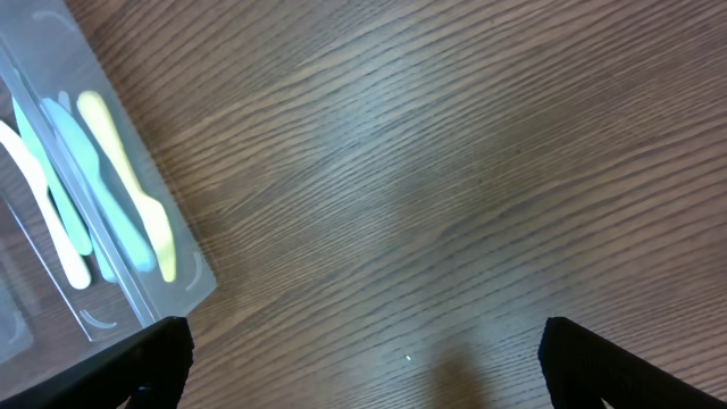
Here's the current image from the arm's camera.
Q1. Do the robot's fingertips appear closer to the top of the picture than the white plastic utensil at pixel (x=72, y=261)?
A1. No.

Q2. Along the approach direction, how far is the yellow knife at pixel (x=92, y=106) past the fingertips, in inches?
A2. ~9 inches.

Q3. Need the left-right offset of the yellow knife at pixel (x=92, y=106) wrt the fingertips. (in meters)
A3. 0.23 meters to the left.

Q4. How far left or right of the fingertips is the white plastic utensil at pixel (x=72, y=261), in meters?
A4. 0.27 meters to the left.

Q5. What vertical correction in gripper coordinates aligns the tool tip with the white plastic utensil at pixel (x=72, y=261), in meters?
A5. 0.12 meters down.

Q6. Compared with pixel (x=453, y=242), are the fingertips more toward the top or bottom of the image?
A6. Bottom.

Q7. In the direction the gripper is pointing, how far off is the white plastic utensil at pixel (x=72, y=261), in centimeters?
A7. ~21 centimeters.

